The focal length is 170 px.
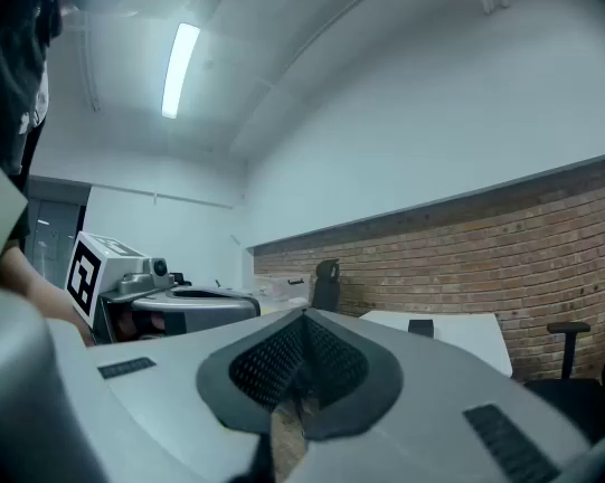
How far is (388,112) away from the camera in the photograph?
0.96 m

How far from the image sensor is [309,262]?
175.9cm

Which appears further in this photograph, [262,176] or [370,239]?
[262,176]

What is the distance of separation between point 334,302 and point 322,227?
0.64 metres

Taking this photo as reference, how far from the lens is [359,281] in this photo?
1.29 metres

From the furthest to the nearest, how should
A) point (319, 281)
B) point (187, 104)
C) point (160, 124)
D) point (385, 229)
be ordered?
point (160, 124) → point (187, 104) → point (319, 281) → point (385, 229)

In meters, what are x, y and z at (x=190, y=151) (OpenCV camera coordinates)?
(-1.924, -1.515, 2.372)

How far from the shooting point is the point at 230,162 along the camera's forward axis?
282.1cm

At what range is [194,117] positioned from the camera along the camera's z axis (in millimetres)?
1903

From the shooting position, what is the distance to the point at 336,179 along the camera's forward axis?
135.0 centimetres

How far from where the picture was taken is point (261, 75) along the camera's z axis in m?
1.37

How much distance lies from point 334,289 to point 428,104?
1396 mm

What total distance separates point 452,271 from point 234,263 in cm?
284.3

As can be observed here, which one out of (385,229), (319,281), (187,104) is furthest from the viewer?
(187,104)

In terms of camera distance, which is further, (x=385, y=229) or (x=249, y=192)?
(x=249, y=192)

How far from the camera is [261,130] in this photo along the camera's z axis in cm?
226.6

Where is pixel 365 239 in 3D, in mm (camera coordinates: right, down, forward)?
(489, -10, 1277)

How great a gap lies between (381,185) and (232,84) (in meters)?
2.13

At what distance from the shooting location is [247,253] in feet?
9.30

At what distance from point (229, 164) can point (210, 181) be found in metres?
0.50

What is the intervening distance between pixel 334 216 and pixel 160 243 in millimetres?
2475

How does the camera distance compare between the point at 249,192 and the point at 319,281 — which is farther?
the point at 249,192

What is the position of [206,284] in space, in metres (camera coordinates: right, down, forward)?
(-1.516, 0.693, 2.455)
